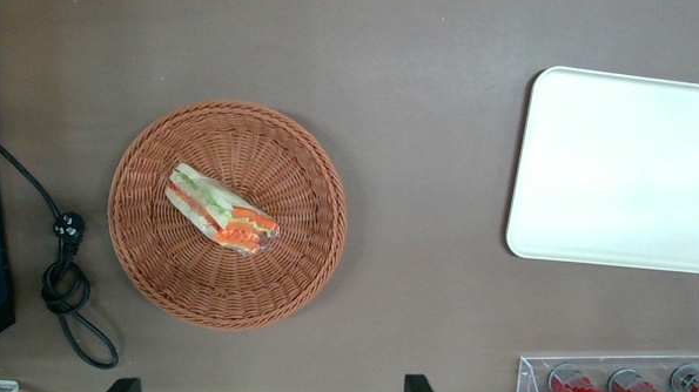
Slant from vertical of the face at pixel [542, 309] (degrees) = 90
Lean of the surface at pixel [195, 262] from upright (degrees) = 80
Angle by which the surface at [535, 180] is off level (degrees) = 0
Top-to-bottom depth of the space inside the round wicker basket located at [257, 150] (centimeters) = 4
